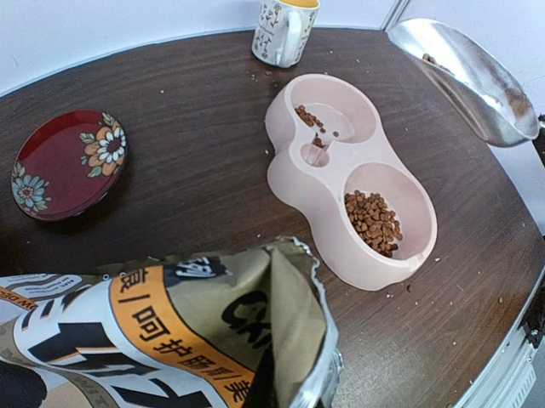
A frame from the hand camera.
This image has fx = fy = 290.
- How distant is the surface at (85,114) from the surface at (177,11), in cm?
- About 26.0 centimetres
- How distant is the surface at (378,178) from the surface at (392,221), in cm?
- About 5.9 centimetres
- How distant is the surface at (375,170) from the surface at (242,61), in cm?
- About 28.4 centimetres
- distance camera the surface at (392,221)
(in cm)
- About 35.2 centimetres
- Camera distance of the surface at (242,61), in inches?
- About 16.9 inches
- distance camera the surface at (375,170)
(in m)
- About 0.337 metres
